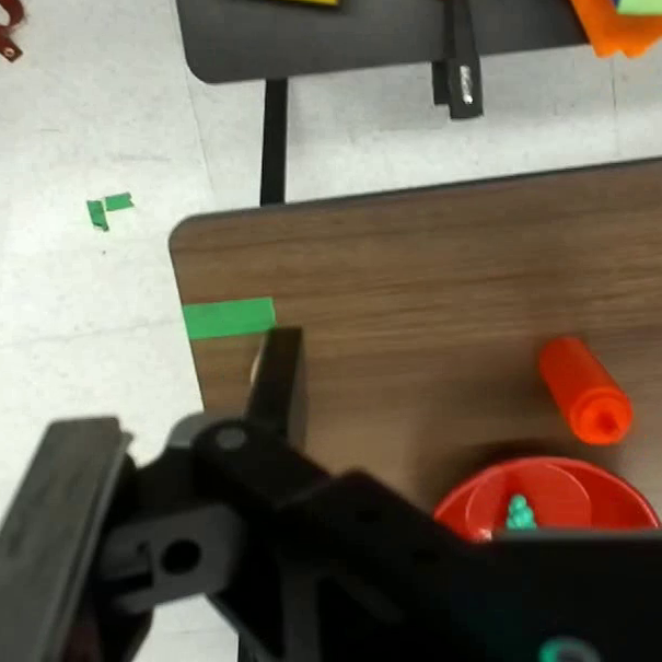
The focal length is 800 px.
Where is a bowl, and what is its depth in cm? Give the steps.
Position in the image: (608, 503)
Endpoints: (440, 502), (635, 490)
Size in pixels = √((635 - 440)² + (502 - 490)²) = 195 px
True size ≈ 12.4 cm
Depth = focal length · true size / size in pixels = 800 · 12.4 / 195 = 50.9 cm
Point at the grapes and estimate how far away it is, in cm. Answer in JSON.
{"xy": [521, 512], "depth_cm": 56.3}
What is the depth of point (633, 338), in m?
0.529
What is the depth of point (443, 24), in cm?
47.0
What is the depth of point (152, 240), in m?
1.286
